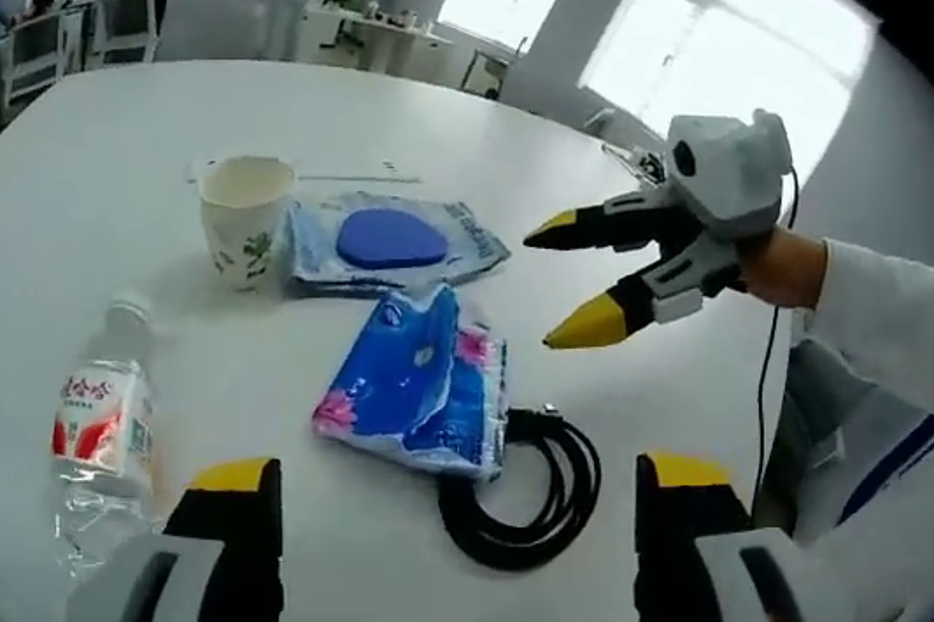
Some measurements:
**Question:** If this image were mirrored left-to-right, would the cup then be to the left or right of the blue floral tissue pack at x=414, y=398?
Options: left | right
**Answer:** right

**Question:** If the blue floral tissue pack slid steadily rightward across the picture while the cup stayed put, would their side-to-side gap shrink at first?
Options: yes | no
**Answer:** no

**Question:** Suppose the photo is turned upside down. Does the blue floral tissue pack end up nearer the top than the cup?
Options: no | yes
**Answer:** yes

**Question:** In image coordinates where y increases downward, which object has the smaller y value: the blue floral tissue pack or the cup?
Options: the cup | the blue floral tissue pack
**Answer:** the cup

